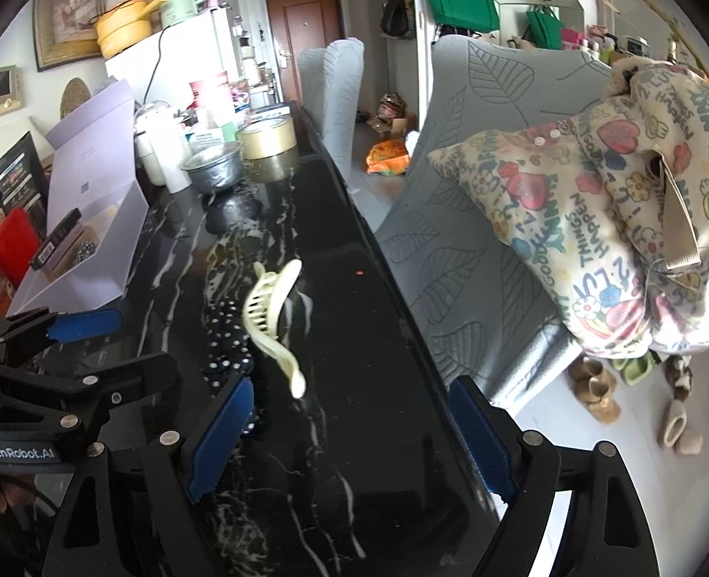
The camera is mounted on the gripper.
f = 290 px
1. The point at 312,100 is how far from the camera? Answer in centimeters. Use a full sentence.
The estimated depth of the point at 312,100 from the camera is 70.9 cm.
2. How far back from the lens is the point at 444,396? Answer in centimeters. Use a full sentence.
In this image, the depth of the point at 444,396 is roughly 15.4 cm.
3. How far into the scene is the point at 326,536, counting from the camera? Answer in centimeters. Use a full sentence.
Measured from the camera, the point at 326,536 is 10.2 cm away.
4. what is distance between the point at 519,280 and the point at 423,104
Answer in centimeters. Use a full sentence.
Taking depth into account, the point at 519,280 and the point at 423,104 are 182.9 cm apart.
5. Not the pixel distance, the real one: how far is the point at 444,396 from the point at 326,536? Answer in centimeters. Use a full sentence.
Between the point at 444,396 and the point at 326,536, the distance is 10.2 cm.
6. What's the spatial distance between the point at 145,361 and the point at 383,52? Answer in centimeters. Use a full sentence.
Going straight from the point at 145,361 to the point at 383,52 covers 324.3 cm.
7. depth of the point at 423,104
Answer in centimeters. Use a full sentence.
The photo places the point at 423,104 at a depth of 160.0 cm.
